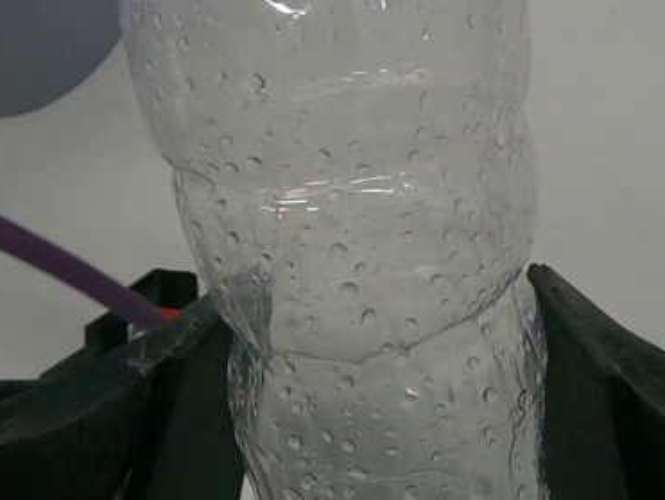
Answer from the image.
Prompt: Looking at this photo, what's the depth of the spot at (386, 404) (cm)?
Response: 11.6 centimetres

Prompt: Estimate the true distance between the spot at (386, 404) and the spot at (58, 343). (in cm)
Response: 41.8 centimetres

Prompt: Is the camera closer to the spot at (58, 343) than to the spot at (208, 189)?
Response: No

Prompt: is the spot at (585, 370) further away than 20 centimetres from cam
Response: No

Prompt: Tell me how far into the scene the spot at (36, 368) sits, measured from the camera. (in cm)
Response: 49.0 centimetres

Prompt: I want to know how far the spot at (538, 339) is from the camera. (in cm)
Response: 12.5 centimetres

